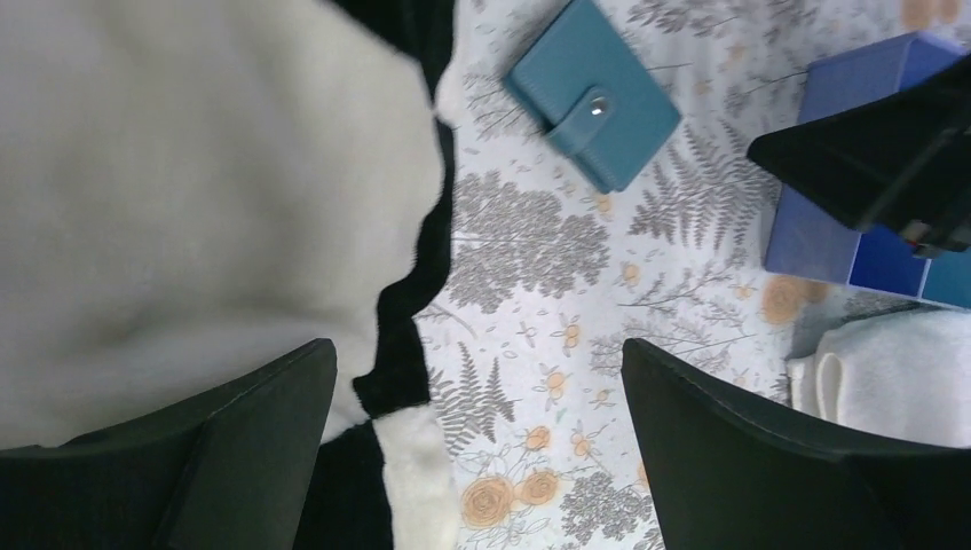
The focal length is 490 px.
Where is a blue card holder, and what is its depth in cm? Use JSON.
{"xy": [581, 85], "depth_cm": 29.6}
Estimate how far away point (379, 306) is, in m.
0.210
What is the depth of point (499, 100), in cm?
30.5
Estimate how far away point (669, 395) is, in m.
0.111
